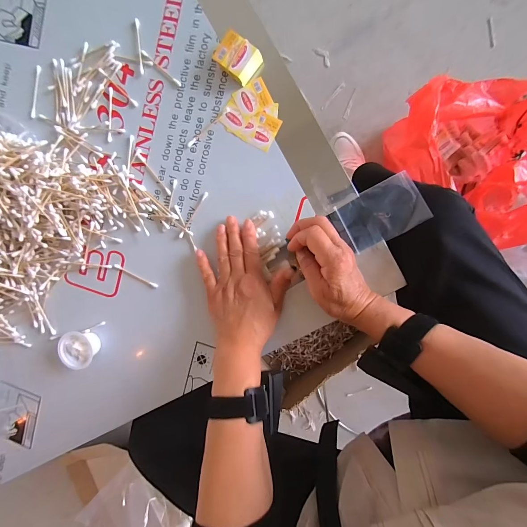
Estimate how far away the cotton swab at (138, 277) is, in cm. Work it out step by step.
Endpoints: (114, 266), (158, 287)
Physical size ≈ 7.1 cm
Size in pixels = √((158 − 114)² + (287 − 266)²) = 49 px
Focal length ≈ 280 px
Distance from the camera = focal length × physical size ÷ size in pixels = 280 × 7.1 ÷ 49 = 40.6 cm
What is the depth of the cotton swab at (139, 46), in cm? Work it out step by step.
Endpoints: (136, 18), (142, 75)
Physical size ≈ 7.8 cm
Size in pixels = √((142 − 136)² + (75 − 18)²) = 57 px
Distance from the camera = focal length × physical size ÷ size in pixels = 280 × 7.8 ÷ 57 = 38.3 cm
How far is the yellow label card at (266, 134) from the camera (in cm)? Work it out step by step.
Endpoints: (273, 115), (257, 147)
Physical size ≈ 4.6 cm
Size in pixels = √((273 − 257)² + (147 − 115)²) = 36 px
Distance from the camera = focal length × physical size ÷ size in pixels = 280 × 4.6 ÷ 36 = 35.8 cm
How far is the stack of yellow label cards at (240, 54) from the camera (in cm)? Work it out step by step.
Endpoints: (219, 42), (256, 74)
Physical size ≈ 6.2 cm
Size in pixels = √((256 − 219)² + (74 − 42)²) = 49 px
Distance from the camera = focal length × physical size ÷ size in pixels = 280 × 6.2 ÷ 49 = 35.4 cm
